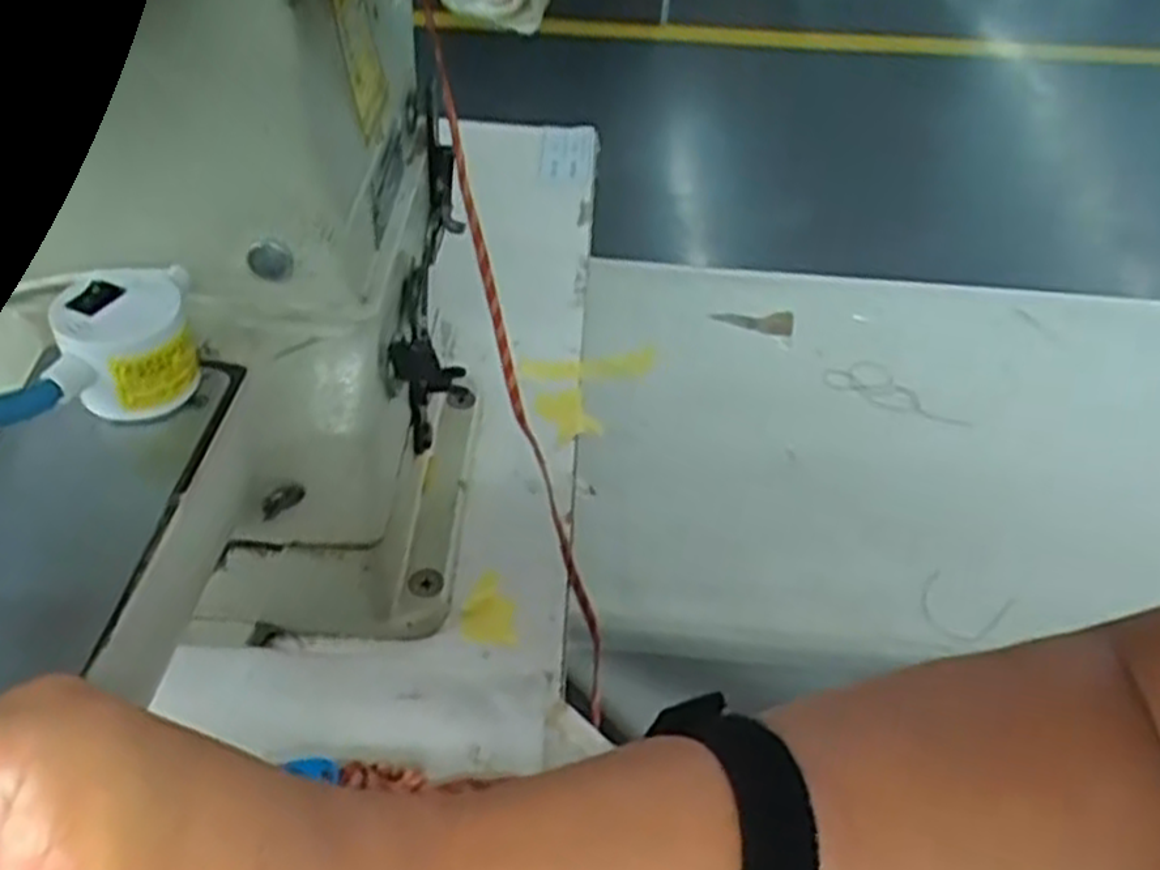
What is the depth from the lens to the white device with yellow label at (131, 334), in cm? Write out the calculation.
Opposite edges: (43, 375), (200, 375)
True size parallel to the image plane ≈ 4.7 cm
Size in the image = 200 - 43 = 157 px
Focal length ≈ 980 px
Distance = focal length · true size / size in the image = 980 · 4.7 / 157 = 29.3 cm
